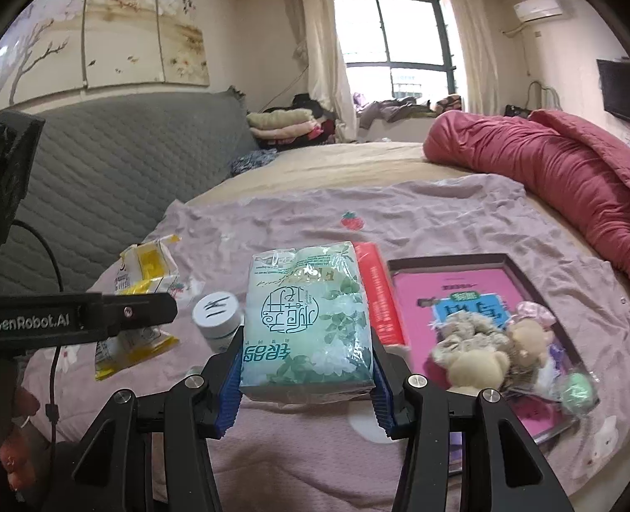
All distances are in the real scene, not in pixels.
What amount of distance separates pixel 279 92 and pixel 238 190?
2.112m

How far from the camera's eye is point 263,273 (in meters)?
0.122

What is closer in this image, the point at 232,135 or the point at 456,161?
the point at 456,161

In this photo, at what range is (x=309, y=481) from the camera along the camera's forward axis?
158mm

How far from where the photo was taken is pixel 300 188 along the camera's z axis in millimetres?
871

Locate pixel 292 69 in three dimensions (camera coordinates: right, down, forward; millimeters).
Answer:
(-239, -2101, 2308)

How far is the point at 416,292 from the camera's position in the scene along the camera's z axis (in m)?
0.348

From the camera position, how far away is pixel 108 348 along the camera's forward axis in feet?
0.358

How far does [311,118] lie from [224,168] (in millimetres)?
927

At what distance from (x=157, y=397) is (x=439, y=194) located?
76.0 centimetres

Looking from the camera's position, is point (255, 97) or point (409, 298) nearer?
point (409, 298)

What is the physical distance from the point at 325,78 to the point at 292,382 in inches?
116.28

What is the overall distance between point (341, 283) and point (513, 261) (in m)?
0.383

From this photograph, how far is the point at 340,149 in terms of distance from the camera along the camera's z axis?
5.029ft

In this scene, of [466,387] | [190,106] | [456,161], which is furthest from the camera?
[190,106]

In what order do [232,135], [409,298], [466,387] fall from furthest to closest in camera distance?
1. [232,135]
2. [409,298]
3. [466,387]

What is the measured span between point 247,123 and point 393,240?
1.751 m

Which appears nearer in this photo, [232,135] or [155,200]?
[155,200]

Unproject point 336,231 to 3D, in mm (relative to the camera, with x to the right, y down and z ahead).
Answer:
(46, -50, 530)

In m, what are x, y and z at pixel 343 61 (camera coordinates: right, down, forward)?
(0.313, -2.070, 2.138)

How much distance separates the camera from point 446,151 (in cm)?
96.2

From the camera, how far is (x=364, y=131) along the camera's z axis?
268.1cm

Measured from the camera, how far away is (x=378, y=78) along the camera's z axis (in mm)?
2852
